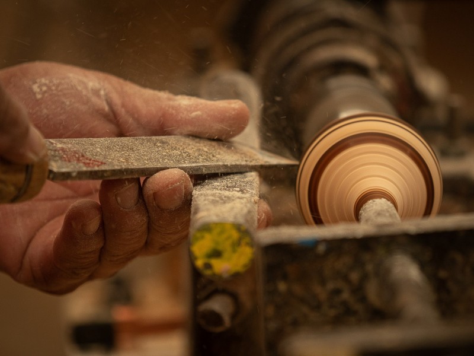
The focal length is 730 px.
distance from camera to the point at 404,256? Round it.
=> Approx. 25 centimeters.
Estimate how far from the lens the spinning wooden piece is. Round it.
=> Approx. 33 centimeters.
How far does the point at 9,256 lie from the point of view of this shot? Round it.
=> Approx. 39 centimeters.
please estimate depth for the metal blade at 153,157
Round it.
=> Approx. 31 centimeters.
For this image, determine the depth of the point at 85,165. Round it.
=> Approx. 28 centimeters.
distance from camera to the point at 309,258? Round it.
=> Approx. 25 centimeters.
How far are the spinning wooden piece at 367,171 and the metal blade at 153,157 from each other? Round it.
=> Approx. 10 centimeters.
